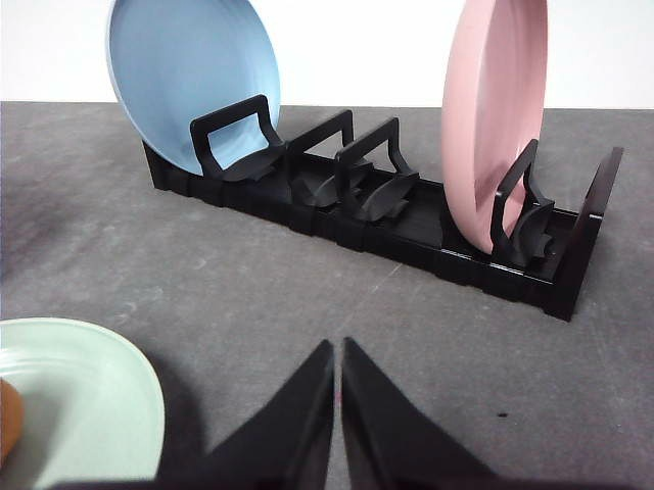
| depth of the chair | no chair in this image |
| pixel of the pink plate | (496, 116) |
